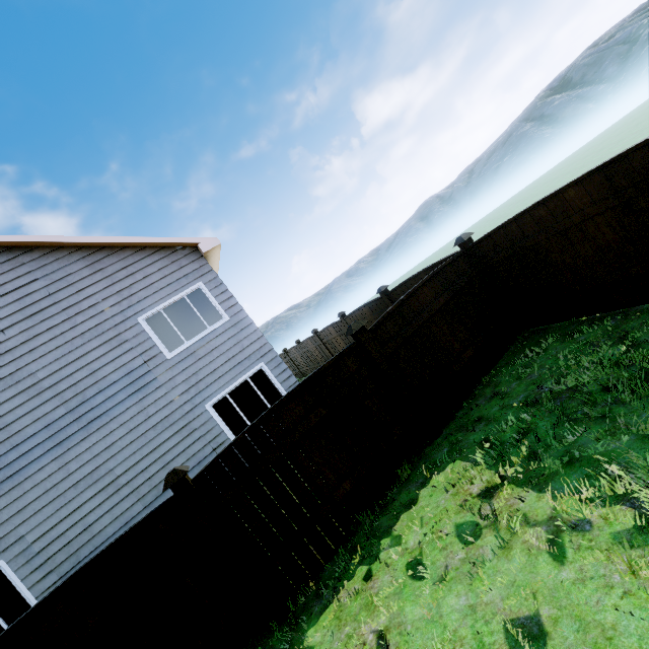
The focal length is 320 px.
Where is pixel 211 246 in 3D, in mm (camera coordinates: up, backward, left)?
(2314, -9680, 3373)

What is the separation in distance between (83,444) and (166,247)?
555 cm

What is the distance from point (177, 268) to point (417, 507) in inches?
340

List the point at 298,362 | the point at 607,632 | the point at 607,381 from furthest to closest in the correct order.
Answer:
the point at 298,362, the point at 607,381, the point at 607,632

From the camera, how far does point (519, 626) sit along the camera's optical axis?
237 cm

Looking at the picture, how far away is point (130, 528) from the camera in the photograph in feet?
11.9

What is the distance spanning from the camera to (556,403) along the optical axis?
13.5ft

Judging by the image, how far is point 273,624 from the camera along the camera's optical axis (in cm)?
392

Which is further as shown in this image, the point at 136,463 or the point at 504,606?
the point at 136,463

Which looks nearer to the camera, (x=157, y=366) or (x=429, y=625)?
(x=429, y=625)

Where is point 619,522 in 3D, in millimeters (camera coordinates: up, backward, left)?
(-1545, -2529, -2296)

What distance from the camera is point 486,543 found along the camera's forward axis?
3096mm

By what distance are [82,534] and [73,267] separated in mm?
6573

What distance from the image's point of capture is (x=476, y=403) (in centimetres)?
529

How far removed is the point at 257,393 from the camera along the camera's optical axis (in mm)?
9562

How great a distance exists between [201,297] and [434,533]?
834 centimetres

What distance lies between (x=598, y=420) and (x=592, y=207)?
9.49ft

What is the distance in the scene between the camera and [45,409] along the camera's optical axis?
779cm

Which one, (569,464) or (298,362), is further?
(298,362)

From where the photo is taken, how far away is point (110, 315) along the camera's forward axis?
8648 mm

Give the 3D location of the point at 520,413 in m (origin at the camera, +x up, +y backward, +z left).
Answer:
(-1.20, -4.37, -2.64)

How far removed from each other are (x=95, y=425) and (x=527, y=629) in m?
9.15

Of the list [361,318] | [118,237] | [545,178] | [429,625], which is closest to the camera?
[429,625]
